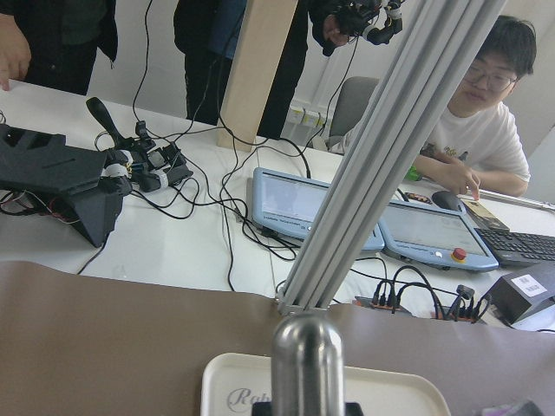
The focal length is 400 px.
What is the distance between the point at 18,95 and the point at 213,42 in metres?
0.53

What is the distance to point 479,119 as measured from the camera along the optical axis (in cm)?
129.0

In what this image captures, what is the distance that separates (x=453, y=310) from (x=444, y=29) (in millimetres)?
581

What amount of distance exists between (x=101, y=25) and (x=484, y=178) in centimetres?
132.5

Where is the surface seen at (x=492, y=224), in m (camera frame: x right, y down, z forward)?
(0.628, 0.040, 1.178)

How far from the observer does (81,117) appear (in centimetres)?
97.0

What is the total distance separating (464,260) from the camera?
3.046 feet

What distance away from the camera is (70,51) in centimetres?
118.3

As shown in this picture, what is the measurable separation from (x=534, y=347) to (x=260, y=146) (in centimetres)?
78.4

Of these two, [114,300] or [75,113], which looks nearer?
[114,300]

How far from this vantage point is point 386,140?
395mm

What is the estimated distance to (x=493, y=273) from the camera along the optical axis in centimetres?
97.9

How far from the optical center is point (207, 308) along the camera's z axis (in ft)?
1.70

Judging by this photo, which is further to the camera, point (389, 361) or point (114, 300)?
point (389, 361)

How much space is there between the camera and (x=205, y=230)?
795mm

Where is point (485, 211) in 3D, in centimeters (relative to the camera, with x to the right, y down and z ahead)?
(63.3, 0.2, 123.2)

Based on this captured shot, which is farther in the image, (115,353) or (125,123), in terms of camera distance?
(125,123)

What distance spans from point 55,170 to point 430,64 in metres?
0.54

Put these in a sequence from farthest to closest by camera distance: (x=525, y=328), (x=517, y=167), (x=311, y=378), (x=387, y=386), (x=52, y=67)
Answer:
(x=517, y=167), (x=52, y=67), (x=525, y=328), (x=387, y=386), (x=311, y=378)

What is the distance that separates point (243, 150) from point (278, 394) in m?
0.99

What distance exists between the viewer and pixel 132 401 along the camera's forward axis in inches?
15.91

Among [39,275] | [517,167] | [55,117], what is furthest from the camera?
[517,167]

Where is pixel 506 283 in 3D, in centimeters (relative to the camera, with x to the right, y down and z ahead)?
(48.8, 15.7, 86.1)
